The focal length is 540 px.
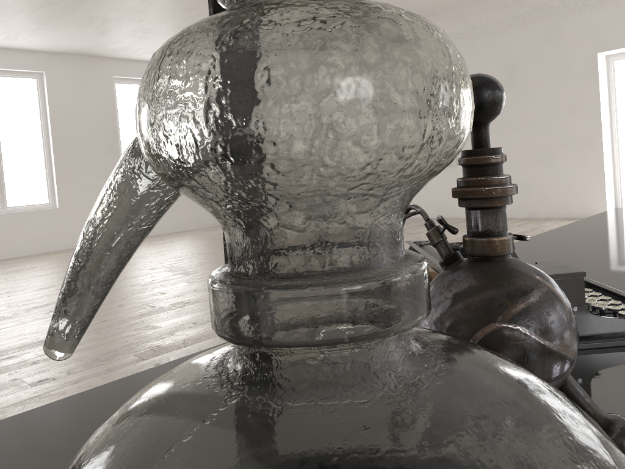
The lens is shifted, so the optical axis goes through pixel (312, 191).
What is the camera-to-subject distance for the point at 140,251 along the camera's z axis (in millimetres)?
9257

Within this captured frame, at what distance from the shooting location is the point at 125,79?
11.7 metres

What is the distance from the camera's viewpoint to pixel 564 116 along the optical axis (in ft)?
29.0

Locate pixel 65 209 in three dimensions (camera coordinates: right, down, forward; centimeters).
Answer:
(-483, 36, 1054)

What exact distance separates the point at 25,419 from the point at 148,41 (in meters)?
10.5

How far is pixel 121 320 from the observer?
459 cm

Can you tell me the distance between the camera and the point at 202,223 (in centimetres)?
1275

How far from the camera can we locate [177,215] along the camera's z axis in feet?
40.3

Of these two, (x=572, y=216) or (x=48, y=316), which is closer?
(x=48, y=316)

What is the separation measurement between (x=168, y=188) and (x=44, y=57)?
11651 millimetres

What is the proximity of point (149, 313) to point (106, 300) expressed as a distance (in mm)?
943

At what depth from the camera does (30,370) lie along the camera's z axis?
347 centimetres

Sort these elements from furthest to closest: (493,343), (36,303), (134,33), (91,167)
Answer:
(91,167) > (134,33) > (36,303) > (493,343)

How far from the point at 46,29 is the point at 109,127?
269 cm

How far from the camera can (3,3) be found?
7540 millimetres

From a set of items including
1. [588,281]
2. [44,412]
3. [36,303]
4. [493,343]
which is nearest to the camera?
[493,343]

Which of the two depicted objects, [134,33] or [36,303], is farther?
[134,33]

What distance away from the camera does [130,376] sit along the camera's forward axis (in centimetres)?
70

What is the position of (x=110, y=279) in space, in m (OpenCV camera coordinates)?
(-0.08, 0.04, 0.22)

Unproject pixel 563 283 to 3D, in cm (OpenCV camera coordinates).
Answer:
(32, 12, 68)

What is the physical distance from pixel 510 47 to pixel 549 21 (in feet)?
2.40

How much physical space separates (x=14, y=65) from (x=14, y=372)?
822 centimetres

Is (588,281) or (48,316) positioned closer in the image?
(588,281)
